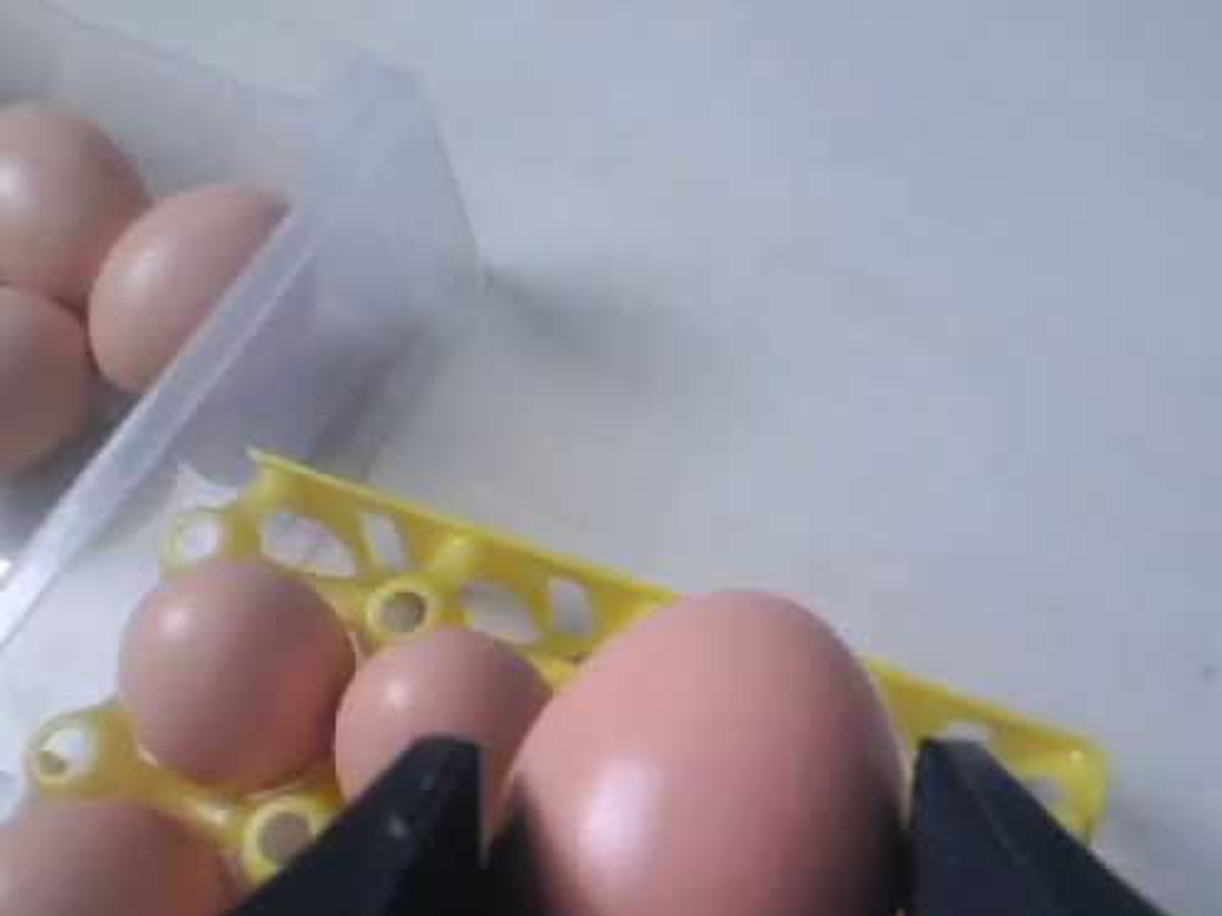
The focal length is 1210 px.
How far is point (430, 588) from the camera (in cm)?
25.4
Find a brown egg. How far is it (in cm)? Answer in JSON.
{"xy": [702, 865], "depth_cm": 10.3}
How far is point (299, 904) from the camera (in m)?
0.084
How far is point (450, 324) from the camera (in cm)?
33.4
